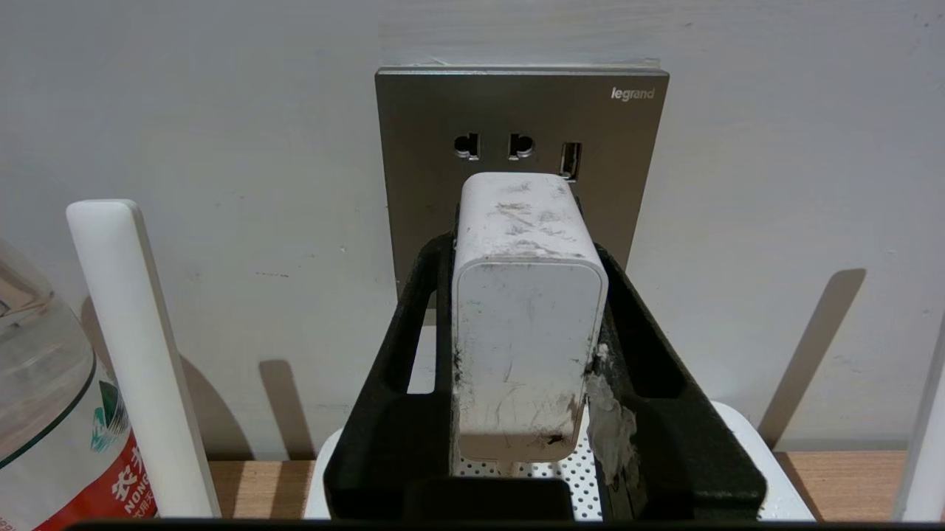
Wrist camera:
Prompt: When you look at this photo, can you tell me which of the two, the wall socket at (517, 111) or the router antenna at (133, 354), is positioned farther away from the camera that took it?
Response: wall socket

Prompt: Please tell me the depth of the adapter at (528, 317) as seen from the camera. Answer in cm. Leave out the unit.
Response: 9.4

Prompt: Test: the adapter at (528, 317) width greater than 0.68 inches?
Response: yes

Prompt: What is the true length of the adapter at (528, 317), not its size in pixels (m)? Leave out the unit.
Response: 0.070

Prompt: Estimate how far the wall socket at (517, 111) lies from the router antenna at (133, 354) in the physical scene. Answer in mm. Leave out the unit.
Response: 124

